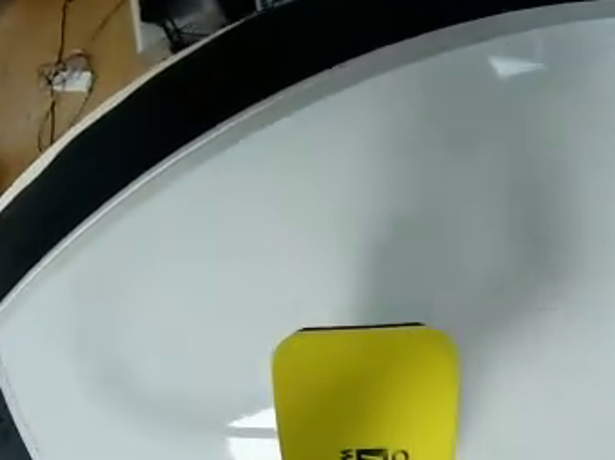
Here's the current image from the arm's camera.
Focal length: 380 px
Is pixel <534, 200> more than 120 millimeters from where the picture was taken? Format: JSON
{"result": true}
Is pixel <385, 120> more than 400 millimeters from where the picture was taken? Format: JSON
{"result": false}
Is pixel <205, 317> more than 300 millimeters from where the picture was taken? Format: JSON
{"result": false}
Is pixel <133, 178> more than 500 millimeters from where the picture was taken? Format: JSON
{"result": false}
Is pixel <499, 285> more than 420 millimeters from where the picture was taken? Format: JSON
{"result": false}
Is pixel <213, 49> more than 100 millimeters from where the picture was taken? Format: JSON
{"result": true}
